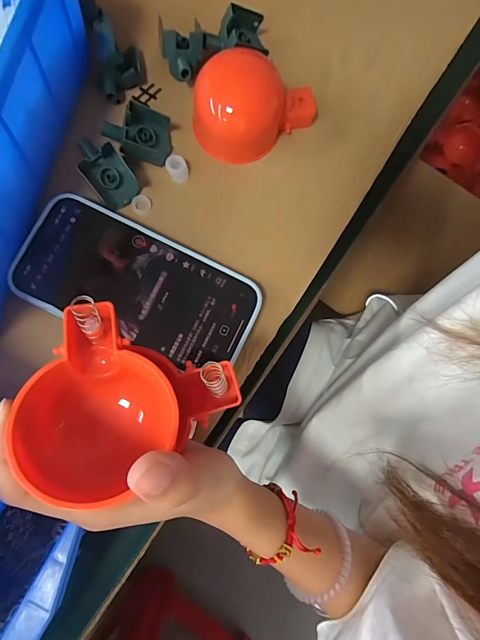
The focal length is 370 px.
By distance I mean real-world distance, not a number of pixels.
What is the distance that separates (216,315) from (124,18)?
236 mm

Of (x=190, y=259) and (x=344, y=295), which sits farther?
(x=344, y=295)

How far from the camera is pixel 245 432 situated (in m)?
0.412

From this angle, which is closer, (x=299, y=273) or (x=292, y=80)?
(x=299, y=273)

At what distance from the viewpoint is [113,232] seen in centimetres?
23.9

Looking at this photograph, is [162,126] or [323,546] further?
[162,126]

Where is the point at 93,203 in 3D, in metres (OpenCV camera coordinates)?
(-0.095, -0.072, 0.241)

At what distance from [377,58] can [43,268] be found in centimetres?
29.4

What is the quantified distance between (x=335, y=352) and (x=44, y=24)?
346 mm

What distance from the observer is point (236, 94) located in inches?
10.13

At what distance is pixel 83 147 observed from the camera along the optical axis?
9.83 inches

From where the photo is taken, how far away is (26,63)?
21.1 cm

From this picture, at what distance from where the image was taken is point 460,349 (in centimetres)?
24.7

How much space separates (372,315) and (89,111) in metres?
0.334

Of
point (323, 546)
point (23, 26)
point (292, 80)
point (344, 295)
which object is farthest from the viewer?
point (344, 295)

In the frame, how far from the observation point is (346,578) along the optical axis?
0.224 metres

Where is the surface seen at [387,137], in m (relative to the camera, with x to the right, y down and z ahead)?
(0.108, -0.132, 0.301)

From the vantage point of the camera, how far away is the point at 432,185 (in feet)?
1.416

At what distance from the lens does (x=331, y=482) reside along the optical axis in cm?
34.4

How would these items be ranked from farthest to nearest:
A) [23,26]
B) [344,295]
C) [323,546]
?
[344,295]
[323,546]
[23,26]

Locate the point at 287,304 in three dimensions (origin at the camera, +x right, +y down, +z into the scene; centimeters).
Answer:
(3.1, -0.8, 25.2)

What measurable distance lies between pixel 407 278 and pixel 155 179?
0.339m

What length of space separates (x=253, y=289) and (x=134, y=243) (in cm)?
8.2
